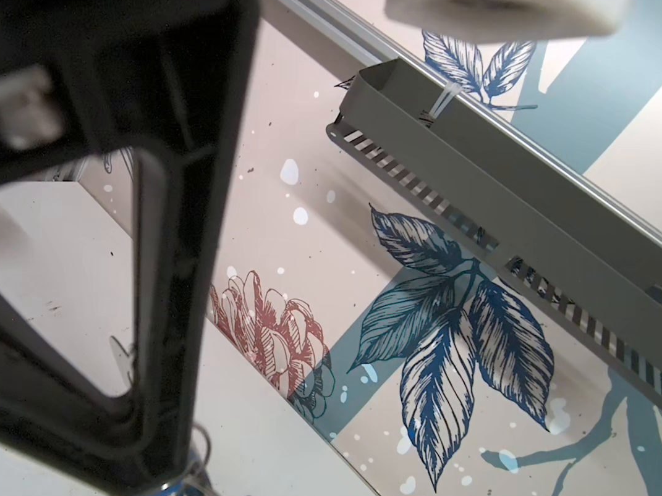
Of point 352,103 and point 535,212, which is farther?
point 352,103

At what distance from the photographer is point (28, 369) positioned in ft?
0.185

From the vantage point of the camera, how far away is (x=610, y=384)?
1.805ft

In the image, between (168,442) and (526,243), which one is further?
(526,243)

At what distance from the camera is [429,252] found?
0.586 m

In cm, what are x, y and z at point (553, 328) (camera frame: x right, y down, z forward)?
(25.5, 9.4, 56.2)

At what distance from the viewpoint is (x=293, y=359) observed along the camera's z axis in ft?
2.110

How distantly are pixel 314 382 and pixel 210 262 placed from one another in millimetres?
614

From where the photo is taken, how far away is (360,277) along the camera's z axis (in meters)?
0.611

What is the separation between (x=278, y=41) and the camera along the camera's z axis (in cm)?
60.0

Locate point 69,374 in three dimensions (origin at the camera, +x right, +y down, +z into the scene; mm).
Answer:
(-45, 20, 63)

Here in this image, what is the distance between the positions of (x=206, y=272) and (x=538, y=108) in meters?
0.561

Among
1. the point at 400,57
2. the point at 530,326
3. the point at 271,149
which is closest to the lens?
the point at 400,57

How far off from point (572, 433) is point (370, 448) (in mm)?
245

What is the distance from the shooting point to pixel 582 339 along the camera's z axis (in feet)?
1.326

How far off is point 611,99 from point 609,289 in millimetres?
234

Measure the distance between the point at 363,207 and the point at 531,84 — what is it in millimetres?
218

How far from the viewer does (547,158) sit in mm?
490

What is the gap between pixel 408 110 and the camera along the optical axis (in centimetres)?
51.7

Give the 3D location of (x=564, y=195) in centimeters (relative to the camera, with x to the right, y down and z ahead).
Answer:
(22.4, -4.6, 48.7)

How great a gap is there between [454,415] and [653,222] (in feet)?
0.971

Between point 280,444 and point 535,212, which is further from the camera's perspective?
point 280,444

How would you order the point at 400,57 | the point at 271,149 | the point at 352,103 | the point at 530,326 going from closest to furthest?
the point at 352,103 < the point at 400,57 < the point at 530,326 < the point at 271,149
